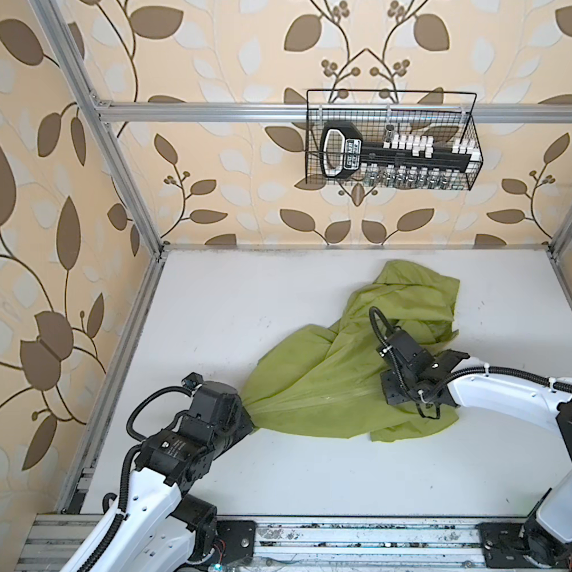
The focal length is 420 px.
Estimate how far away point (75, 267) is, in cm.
89.6
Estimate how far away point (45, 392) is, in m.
0.810
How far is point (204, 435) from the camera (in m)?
0.611
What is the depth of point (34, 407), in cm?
79.2
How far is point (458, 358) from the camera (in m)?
0.662
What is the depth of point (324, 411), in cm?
87.6
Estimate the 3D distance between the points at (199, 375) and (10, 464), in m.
0.343
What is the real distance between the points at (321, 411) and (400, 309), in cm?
28.7
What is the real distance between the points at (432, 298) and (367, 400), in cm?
30.3
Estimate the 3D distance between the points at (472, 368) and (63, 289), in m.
0.807
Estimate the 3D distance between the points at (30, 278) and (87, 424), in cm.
37.1
